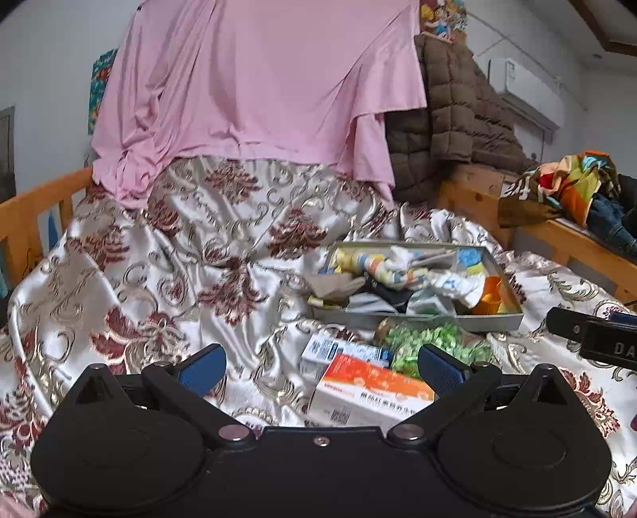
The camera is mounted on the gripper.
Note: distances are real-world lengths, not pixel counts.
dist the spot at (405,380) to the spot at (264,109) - 103.9 cm
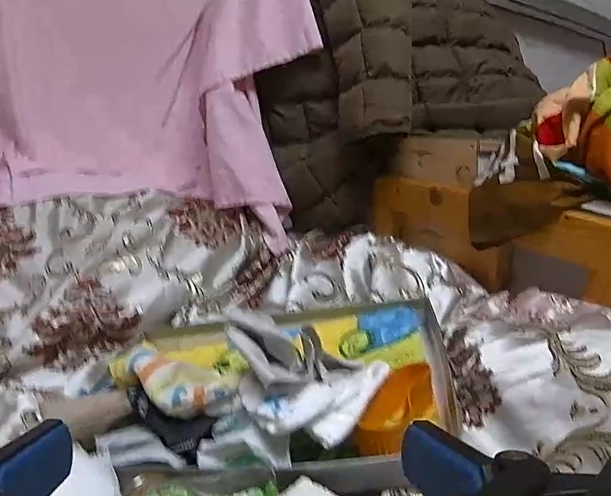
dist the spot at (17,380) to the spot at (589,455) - 62.3 cm
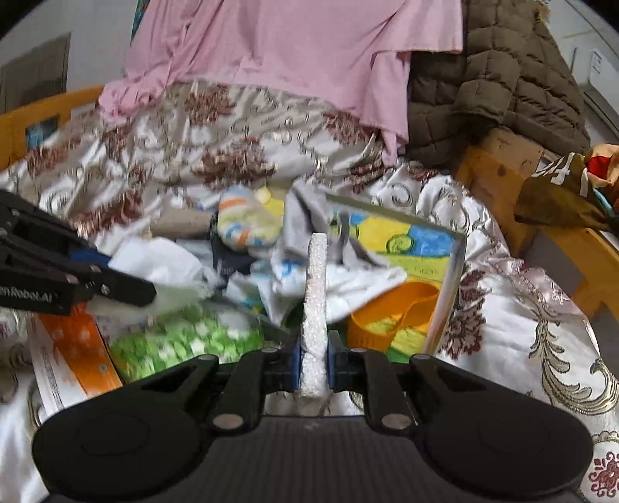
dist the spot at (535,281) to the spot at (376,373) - 33.7 cm
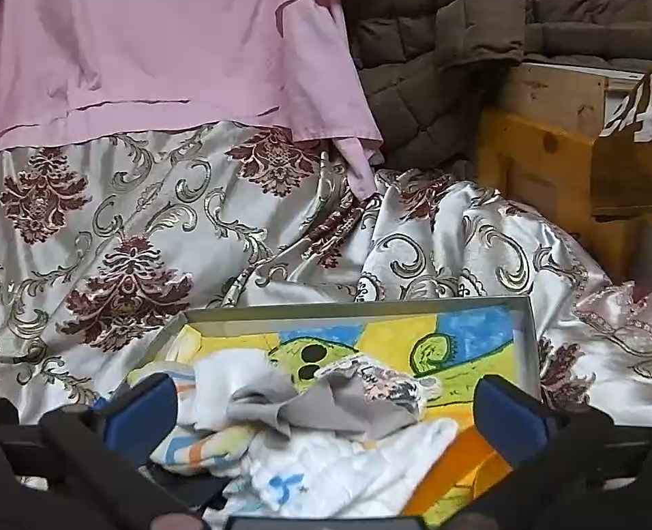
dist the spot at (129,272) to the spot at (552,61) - 61.5 cm
